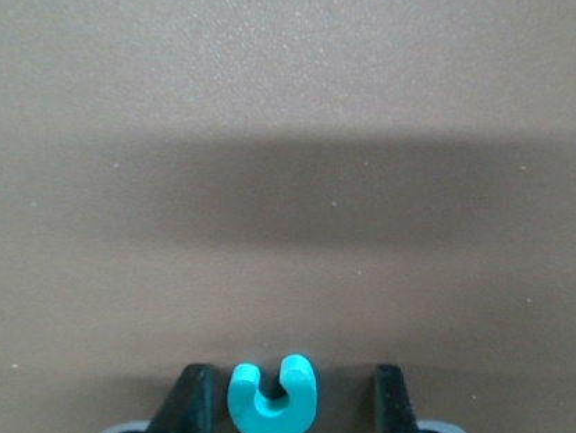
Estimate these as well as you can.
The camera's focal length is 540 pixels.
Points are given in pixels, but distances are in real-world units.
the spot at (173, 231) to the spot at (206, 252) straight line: 1.1 cm
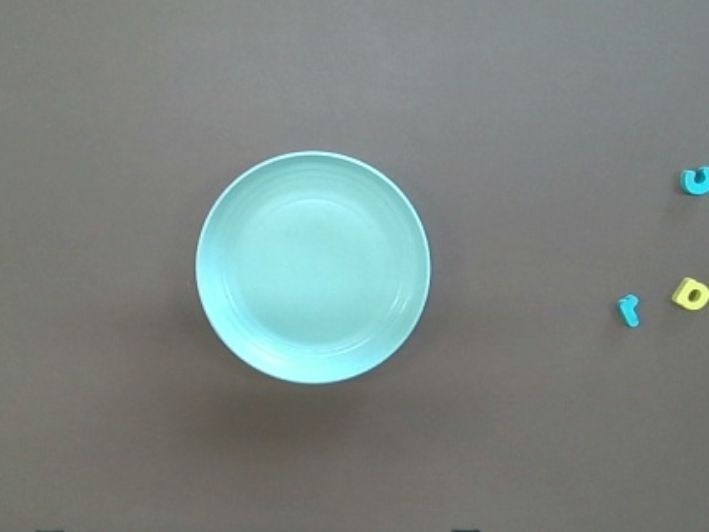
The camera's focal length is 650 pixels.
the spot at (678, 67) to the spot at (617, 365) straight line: 25.5 cm
